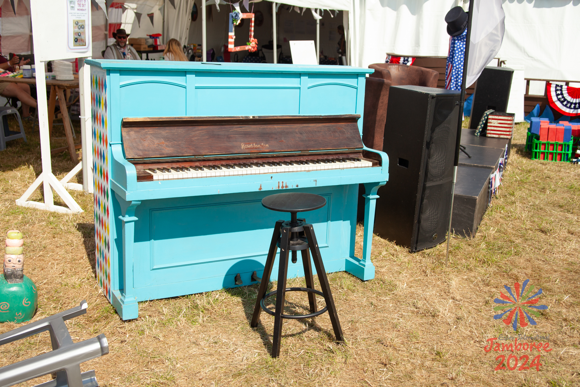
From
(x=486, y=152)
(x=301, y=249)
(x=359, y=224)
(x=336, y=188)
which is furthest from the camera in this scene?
(x=486, y=152)

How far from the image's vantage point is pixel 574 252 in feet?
14.1

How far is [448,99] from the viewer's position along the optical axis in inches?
155

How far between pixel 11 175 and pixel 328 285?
4803 millimetres

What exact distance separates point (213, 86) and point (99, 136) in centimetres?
78

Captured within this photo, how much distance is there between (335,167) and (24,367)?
2.11 meters

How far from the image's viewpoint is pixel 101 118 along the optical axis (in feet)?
9.70

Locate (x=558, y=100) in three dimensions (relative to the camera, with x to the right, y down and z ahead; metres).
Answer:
(5.05, -1.75, 9.16)

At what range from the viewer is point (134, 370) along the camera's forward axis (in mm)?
2535

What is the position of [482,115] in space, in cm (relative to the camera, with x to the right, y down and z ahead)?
(306, -124, 773)

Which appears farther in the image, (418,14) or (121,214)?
(418,14)

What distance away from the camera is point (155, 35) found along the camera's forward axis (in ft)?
37.1

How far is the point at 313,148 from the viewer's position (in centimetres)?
323

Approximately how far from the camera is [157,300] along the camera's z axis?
3.21 meters

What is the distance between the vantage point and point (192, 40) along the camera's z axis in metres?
13.3

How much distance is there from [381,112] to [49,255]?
3484mm

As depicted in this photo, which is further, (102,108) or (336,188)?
(336,188)

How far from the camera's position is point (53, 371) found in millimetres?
1581

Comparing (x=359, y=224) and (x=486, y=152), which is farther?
(x=486, y=152)

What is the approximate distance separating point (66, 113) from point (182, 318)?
4.05m

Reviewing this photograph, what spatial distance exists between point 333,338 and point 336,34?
1277 cm

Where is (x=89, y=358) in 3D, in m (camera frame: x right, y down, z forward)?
(-0.68, 0.56, 1.66)

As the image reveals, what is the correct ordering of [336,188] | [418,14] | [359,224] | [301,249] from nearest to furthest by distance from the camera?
1. [301,249]
2. [336,188]
3. [359,224]
4. [418,14]
